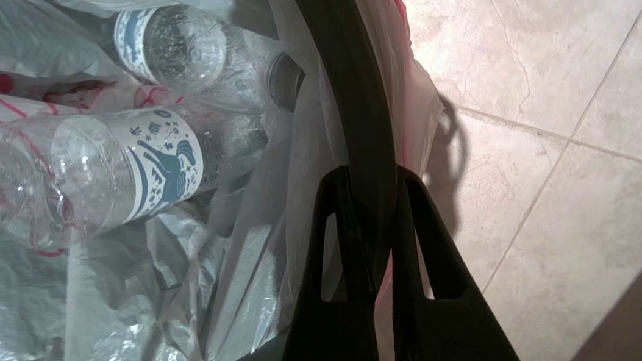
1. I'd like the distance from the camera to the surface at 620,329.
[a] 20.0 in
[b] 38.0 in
a
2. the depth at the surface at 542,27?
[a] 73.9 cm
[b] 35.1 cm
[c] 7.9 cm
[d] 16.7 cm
b
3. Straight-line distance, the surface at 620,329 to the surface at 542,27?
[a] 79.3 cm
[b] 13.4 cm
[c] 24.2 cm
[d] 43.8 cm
d
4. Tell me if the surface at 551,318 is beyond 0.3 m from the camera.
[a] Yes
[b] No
a
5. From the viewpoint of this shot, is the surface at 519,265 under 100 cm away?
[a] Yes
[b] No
a
